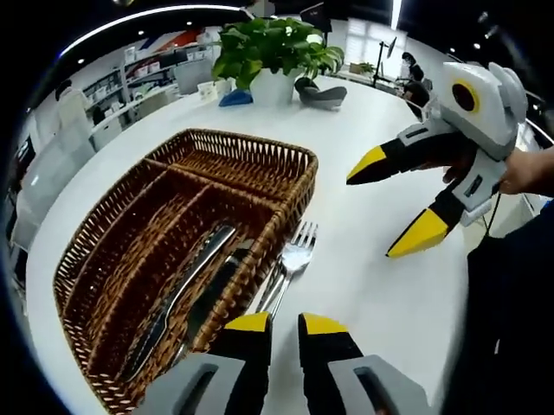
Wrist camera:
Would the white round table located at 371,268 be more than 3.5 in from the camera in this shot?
yes
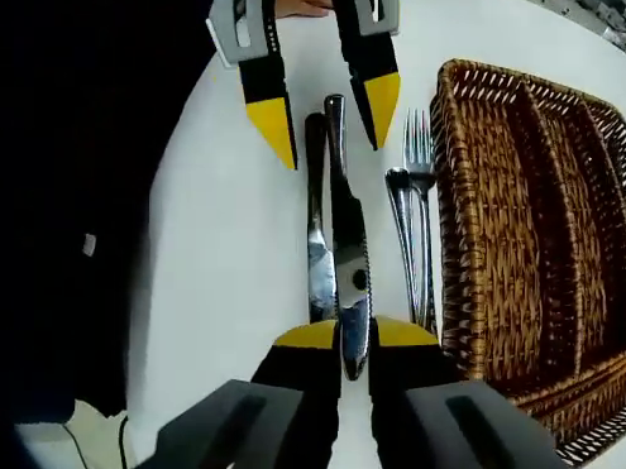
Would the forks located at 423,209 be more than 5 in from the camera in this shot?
yes
